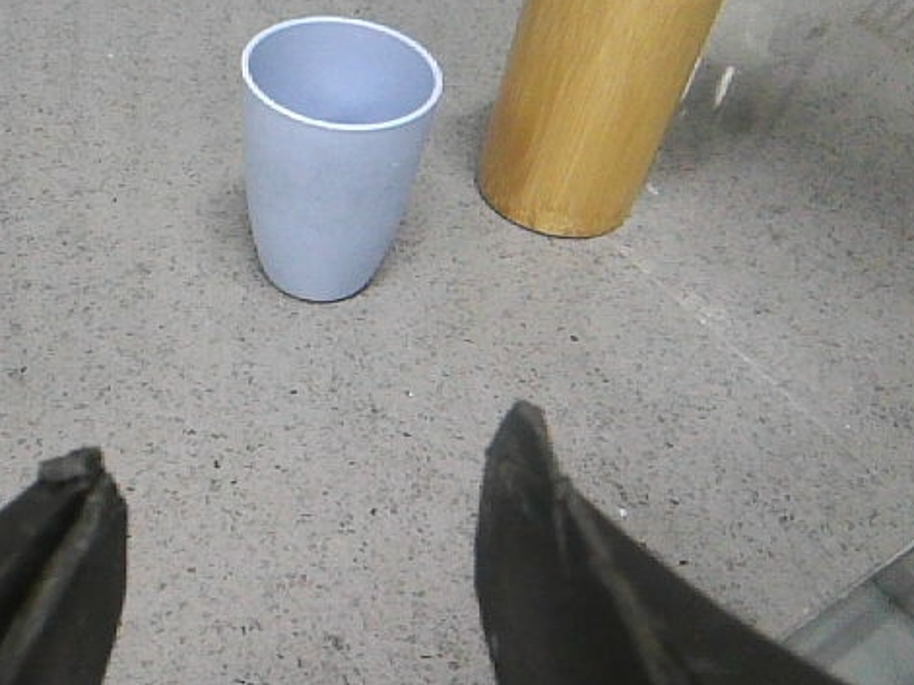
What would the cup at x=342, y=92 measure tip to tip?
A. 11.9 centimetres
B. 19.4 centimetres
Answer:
A
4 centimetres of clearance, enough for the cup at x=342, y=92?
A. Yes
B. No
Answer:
B
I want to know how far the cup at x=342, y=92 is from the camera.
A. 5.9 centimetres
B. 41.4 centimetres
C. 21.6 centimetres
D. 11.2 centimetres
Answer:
B
